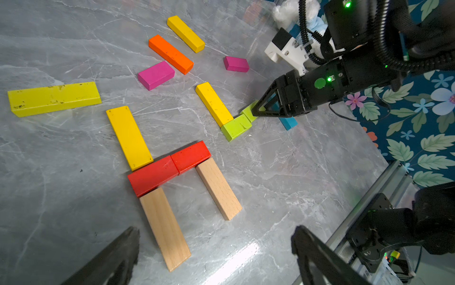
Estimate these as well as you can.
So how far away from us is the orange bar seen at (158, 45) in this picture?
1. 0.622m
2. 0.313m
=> 2.
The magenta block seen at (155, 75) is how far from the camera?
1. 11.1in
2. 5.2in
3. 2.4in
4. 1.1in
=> 1.
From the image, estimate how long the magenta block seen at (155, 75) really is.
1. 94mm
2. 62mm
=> 2.
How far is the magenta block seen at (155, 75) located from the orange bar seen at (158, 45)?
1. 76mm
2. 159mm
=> 1.
